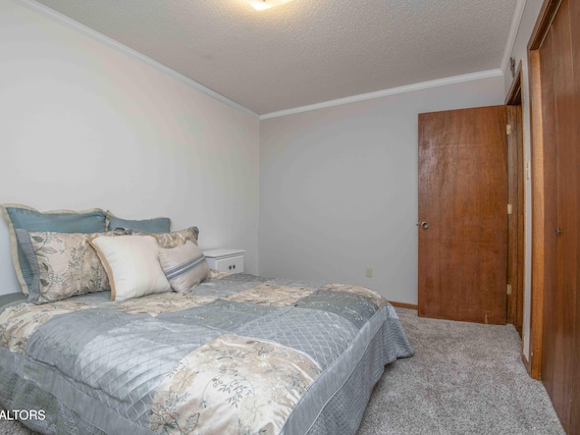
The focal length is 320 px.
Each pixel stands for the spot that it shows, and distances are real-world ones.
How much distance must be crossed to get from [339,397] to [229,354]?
1.57 feet

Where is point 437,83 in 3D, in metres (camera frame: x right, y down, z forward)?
(1.57, -1.43, 3.44)

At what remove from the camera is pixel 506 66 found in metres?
3.02

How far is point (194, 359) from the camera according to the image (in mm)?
1061

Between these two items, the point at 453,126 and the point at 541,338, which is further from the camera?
the point at 453,126

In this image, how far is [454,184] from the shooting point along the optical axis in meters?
3.20

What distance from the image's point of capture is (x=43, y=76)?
2.17 m

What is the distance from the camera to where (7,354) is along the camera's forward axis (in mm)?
1497

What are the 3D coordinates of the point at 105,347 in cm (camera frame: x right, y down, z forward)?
(-71, 50, 119)

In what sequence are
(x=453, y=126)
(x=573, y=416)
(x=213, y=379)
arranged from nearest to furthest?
(x=213, y=379), (x=573, y=416), (x=453, y=126)

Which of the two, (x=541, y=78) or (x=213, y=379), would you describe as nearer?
(x=213, y=379)

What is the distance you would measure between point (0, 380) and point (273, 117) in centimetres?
384

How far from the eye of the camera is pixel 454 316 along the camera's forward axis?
123 inches

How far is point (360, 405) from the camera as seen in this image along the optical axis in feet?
4.76

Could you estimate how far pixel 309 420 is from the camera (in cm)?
97

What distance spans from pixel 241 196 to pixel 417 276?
234cm

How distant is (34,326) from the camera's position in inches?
57.5

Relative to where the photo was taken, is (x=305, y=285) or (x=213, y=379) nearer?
(x=213, y=379)

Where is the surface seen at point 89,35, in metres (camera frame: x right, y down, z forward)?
(-1.58, -1.43, 2.43)

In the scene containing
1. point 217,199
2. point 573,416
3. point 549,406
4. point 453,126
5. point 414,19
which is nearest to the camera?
point 573,416

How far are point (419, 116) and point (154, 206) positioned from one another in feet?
9.21

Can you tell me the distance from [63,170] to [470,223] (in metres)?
3.54

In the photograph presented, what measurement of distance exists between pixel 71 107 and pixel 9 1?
0.69 meters
